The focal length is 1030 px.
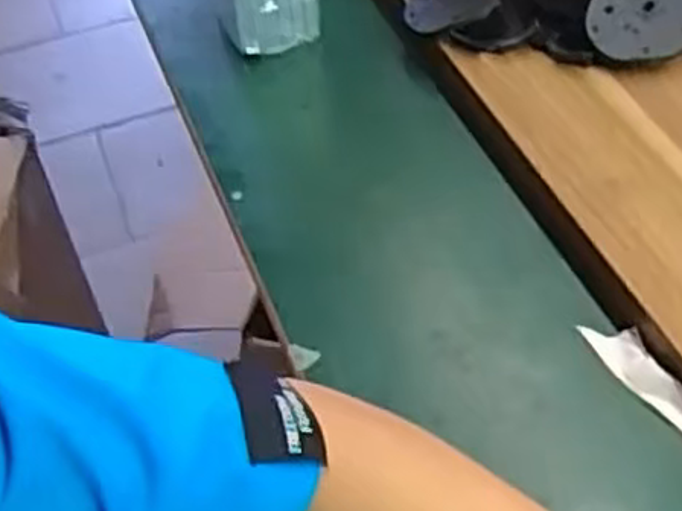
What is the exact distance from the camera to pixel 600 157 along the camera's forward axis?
0.613 meters

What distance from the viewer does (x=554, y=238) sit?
60.4cm

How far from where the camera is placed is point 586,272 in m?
0.585

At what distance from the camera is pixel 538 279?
59.5 centimetres

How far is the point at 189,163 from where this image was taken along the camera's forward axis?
1.742 metres

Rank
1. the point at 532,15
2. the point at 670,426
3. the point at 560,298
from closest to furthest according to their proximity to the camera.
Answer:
the point at 670,426 → the point at 560,298 → the point at 532,15

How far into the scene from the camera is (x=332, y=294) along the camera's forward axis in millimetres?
626

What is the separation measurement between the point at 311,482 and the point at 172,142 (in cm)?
143.0

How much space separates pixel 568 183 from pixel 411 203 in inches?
4.00

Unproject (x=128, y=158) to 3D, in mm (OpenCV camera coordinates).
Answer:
(-355, -164, 1753)

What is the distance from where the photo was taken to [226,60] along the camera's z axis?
2.464ft

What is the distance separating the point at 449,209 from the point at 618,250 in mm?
112

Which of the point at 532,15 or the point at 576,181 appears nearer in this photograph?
the point at 576,181

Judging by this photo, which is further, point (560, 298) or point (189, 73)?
point (189, 73)

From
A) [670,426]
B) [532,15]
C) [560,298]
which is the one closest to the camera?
[670,426]

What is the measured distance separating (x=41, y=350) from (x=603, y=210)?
367 millimetres

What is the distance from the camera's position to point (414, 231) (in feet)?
2.101

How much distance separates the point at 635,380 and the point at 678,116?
0.650ft

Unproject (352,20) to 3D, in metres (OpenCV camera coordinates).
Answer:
(0.009, -0.175, 0.754)

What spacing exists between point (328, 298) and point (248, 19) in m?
0.226

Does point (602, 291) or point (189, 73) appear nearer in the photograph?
point (602, 291)

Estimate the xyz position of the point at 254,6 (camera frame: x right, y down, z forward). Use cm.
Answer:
(-6.0, -17.5, 71.8)

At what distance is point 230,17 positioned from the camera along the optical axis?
2.396 feet
